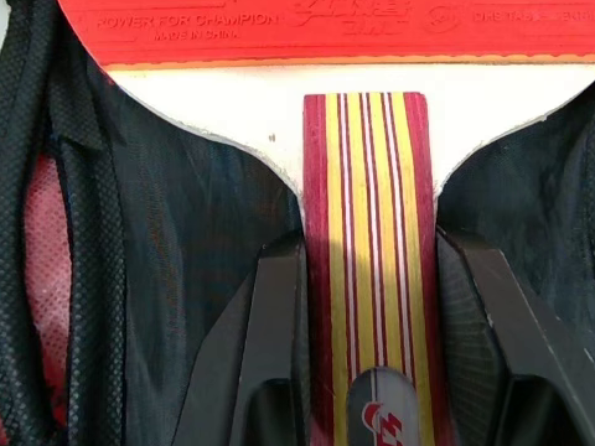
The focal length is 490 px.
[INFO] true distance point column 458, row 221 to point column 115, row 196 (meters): 0.078
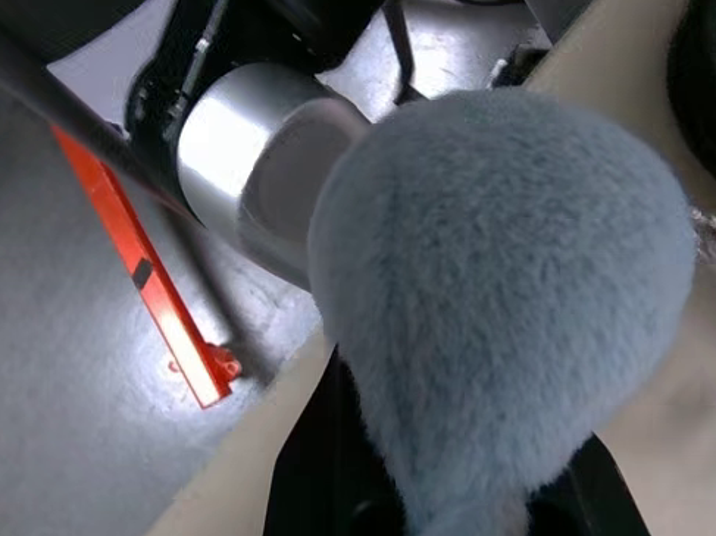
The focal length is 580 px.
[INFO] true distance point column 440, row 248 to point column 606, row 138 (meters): 0.026
